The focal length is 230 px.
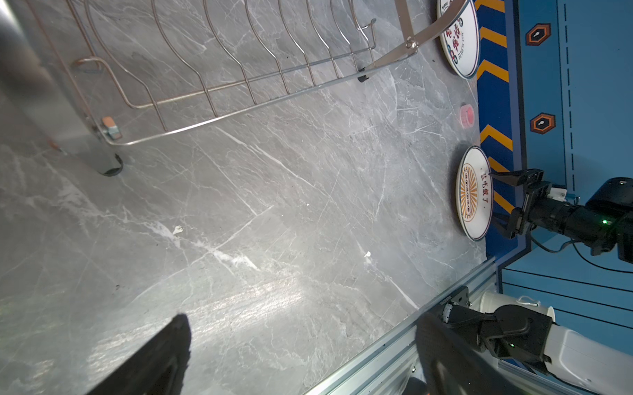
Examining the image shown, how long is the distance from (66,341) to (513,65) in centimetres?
90.3

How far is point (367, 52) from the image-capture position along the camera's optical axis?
1.138ft

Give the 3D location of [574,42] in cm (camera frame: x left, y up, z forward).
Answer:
(-56.2, 31.7, 53.5)

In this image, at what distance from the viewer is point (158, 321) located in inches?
7.14

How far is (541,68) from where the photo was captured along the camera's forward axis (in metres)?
0.575

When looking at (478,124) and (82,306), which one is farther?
(478,124)

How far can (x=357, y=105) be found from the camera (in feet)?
1.083

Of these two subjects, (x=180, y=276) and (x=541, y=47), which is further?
(x=541, y=47)

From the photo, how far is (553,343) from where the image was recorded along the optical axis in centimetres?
35.6

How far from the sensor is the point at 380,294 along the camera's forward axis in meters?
0.359

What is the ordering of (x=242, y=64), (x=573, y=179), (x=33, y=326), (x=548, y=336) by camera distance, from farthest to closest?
(x=573, y=179) → (x=548, y=336) → (x=242, y=64) → (x=33, y=326)

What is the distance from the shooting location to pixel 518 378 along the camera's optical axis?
0.629 metres

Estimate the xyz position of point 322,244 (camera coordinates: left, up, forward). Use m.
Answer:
(-0.006, -0.054, 0.287)

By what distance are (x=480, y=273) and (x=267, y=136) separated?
63.5cm

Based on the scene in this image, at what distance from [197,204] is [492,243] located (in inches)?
29.79

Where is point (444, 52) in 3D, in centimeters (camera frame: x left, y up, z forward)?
(-25.5, 27.2, 47.6)

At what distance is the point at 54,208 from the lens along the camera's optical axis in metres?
0.145

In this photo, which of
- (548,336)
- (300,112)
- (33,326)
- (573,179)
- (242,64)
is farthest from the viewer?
(573,179)

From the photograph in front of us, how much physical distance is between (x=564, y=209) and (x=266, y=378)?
586mm

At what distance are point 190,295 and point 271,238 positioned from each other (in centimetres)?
8.7

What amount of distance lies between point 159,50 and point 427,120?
1.422ft

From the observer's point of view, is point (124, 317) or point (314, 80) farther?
point (314, 80)

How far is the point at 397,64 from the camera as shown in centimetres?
39.3
